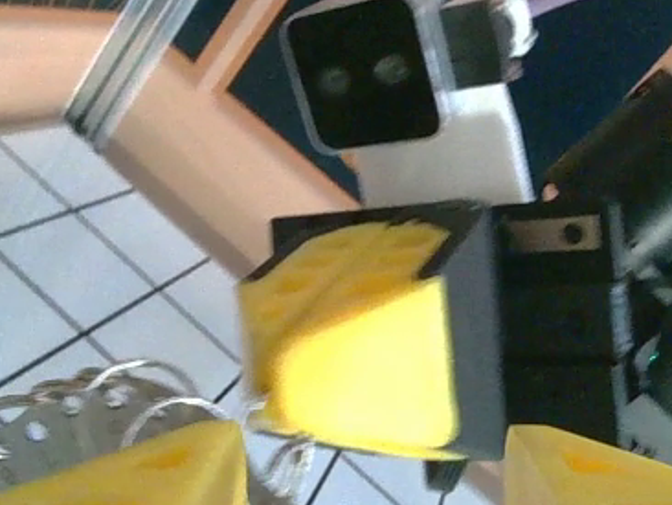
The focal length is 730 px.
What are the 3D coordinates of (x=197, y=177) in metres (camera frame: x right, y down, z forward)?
(-0.149, -0.082, 0.785)

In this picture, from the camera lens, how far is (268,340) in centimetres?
14.1

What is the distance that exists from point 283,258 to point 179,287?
473 mm

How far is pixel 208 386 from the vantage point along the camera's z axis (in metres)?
0.57

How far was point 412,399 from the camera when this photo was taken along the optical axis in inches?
5.69

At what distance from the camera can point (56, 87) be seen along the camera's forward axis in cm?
72.2

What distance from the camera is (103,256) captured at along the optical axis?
60.6cm

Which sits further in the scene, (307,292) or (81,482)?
(307,292)

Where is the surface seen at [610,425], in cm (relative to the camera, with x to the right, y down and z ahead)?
(6.9, 4.3, 18.4)

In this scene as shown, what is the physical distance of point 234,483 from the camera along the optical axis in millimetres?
90

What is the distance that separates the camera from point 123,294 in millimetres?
587

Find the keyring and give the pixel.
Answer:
(74, 401)

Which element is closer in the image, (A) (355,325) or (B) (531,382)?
(A) (355,325)

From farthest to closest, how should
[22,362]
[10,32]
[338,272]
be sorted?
[10,32] > [22,362] > [338,272]

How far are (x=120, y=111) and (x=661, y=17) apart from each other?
548mm

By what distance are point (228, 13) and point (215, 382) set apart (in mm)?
373

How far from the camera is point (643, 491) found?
73 millimetres

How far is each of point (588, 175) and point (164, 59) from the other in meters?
0.60
